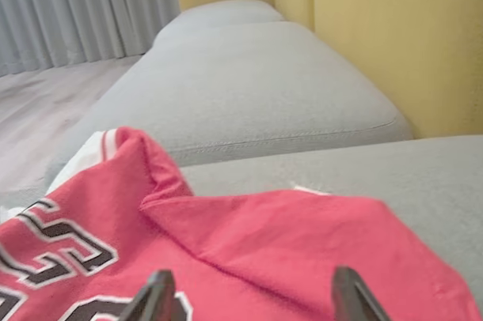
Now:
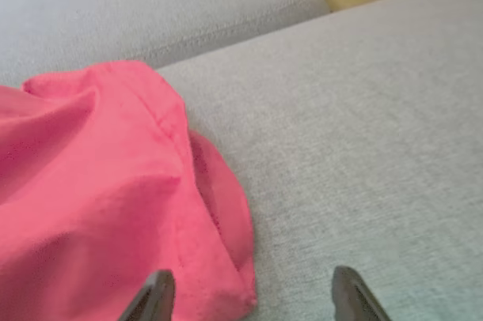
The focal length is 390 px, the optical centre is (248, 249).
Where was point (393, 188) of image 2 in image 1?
[460, 269]
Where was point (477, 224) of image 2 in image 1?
out of view
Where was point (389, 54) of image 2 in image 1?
[465, 179]
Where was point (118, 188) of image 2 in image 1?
[272, 229]
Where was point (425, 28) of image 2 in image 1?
out of view
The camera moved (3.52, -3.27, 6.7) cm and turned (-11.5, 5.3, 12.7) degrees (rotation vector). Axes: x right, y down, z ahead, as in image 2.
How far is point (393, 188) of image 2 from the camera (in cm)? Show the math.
Same point in image 1: (460, 269)
Lens distortion: small
With the camera's turn undone = (460, 269) rotated by (11.5, -5.3, -12.7) degrees = (410, 149)
Parallax in y = 149 - 188 = -39 px
Pixels from centre = 149 - 249 = -100 px
Depth = (focal length * move down - pixels from centre * move ahead) / parallax = (390 * (-3.27) - (-100) * 6.7) / (-39) = (-1275.3 - (-670)) / (-39) = -605.3 / (-39) = 15.5 cm
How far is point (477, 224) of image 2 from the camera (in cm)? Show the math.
Same point in image 1: out of view, so can't triangulate
Depth by eye: about 13.8 cm
